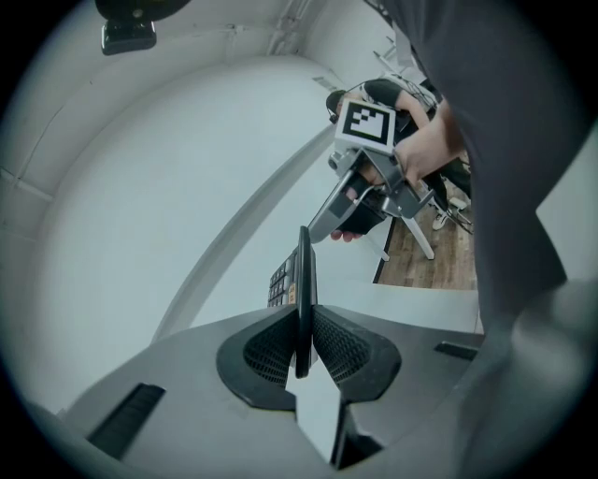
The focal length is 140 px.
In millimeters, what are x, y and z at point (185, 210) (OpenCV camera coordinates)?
(-586, -139, 592)

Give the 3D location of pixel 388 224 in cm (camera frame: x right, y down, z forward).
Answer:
(102.8, -15.8, 150.6)

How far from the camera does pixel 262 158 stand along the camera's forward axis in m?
0.805

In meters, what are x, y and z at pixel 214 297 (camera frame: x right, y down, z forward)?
(-0.505, 0.349, 0.713)

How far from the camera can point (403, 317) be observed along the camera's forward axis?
36.0cm

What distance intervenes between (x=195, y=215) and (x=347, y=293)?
2.782 ft

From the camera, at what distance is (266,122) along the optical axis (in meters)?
0.854

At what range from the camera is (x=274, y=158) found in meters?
0.841

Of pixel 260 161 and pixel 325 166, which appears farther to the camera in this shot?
pixel 325 166

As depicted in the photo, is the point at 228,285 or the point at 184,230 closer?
the point at 184,230

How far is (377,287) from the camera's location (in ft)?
1.716

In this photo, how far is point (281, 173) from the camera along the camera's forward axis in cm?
101.4

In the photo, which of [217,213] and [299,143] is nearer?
[217,213]

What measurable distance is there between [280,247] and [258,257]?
0.164 meters

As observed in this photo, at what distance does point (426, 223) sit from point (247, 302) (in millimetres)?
1796

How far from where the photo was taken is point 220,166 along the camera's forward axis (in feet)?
2.270

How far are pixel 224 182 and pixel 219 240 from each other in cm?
33.7

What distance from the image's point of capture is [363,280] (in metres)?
1.229

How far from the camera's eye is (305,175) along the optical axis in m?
1.106

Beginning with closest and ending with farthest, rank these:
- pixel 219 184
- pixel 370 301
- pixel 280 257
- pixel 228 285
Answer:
1. pixel 370 301
2. pixel 219 184
3. pixel 228 285
4. pixel 280 257

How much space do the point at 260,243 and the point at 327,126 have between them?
1240 mm

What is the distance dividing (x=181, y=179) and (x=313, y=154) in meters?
1.057

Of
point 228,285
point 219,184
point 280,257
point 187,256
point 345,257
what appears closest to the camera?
point 187,256
